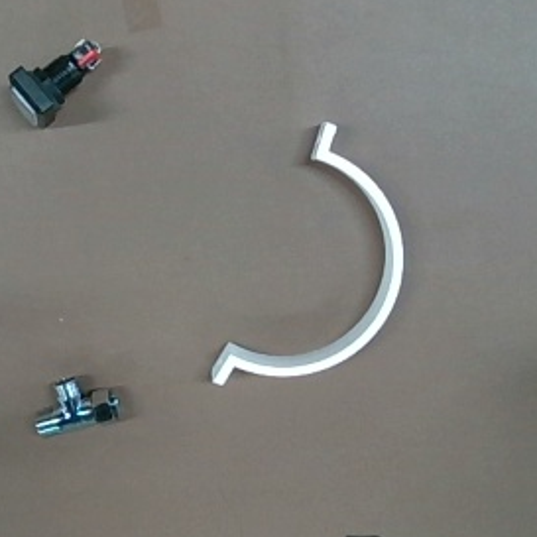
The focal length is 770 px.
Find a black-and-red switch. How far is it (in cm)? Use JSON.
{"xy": [52, 87], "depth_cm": 49.0}
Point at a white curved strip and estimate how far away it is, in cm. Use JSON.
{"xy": [392, 268], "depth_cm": 52.3}
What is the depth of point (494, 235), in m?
0.532
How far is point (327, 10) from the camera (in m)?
0.514
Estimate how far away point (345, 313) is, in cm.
54.3
